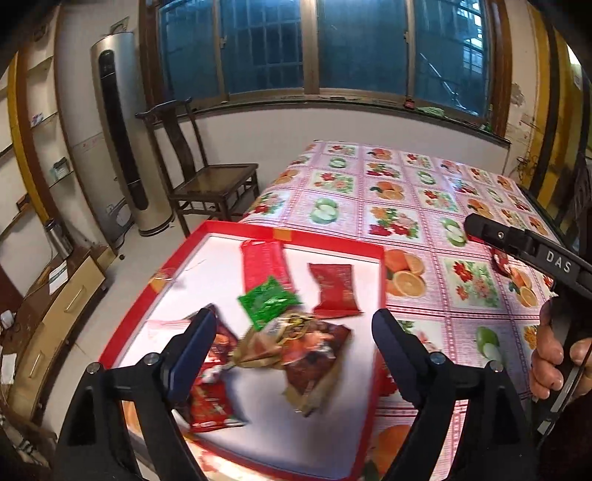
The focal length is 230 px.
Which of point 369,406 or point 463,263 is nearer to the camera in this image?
point 369,406

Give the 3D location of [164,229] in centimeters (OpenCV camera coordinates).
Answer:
(-106.1, -15.6, 163.7)

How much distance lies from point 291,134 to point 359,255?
4.071 ft

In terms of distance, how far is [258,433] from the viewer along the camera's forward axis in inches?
5.41

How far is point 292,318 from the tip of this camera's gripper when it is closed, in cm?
5.8

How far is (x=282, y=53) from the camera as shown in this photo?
1.08m

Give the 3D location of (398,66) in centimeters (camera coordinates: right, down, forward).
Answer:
(61.4, -108.3, 91.7)

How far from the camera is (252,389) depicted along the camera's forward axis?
16.7 cm

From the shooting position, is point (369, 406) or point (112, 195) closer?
point (369, 406)

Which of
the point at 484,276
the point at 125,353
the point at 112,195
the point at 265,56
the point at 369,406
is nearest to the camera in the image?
the point at 369,406

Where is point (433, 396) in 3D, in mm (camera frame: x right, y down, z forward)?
(44, 47, 51)

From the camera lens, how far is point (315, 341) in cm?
16.0

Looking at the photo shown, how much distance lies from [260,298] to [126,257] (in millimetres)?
1755

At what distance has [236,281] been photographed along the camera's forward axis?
0.857 ft

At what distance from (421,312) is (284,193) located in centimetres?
31.0

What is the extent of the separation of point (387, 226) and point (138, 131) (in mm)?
1711

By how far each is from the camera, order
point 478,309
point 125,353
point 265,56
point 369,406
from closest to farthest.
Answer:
point 369,406
point 125,353
point 478,309
point 265,56

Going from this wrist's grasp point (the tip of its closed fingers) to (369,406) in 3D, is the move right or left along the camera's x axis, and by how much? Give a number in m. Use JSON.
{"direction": "right", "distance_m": 0.057}

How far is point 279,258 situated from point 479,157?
1.52 metres

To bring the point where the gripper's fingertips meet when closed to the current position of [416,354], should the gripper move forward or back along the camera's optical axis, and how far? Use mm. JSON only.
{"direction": "back", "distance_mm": 58}

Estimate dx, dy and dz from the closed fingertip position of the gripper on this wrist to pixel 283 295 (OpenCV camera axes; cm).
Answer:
(-1.0, 0.8, 7.9)

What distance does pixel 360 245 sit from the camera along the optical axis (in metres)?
0.27

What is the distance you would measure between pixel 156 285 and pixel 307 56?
146.1cm

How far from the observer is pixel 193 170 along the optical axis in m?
1.20

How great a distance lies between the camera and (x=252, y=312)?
19.6cm

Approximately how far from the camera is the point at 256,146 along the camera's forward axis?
4.549 feet
